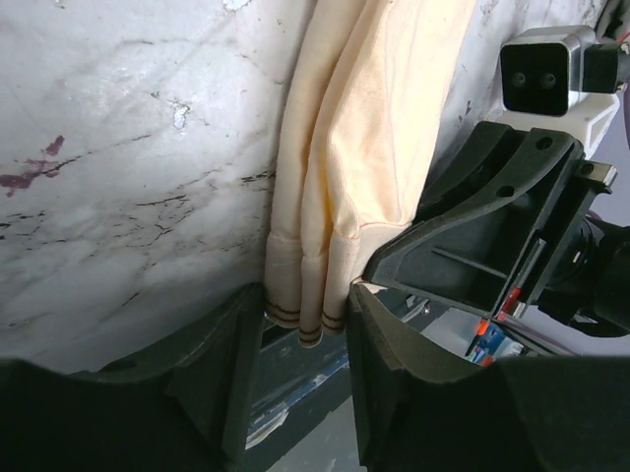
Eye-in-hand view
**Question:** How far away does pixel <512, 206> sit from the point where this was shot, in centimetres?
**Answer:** 18.2 centimetres

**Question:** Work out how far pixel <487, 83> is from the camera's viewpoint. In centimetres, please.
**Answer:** 23.3 centimetres

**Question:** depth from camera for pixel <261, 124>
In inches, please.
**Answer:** 4.5 inches

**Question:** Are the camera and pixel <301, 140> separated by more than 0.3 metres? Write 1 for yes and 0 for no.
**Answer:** 0

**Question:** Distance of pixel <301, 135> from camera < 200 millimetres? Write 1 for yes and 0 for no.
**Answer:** 1

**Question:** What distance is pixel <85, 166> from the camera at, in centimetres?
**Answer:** 8.3 centimetres

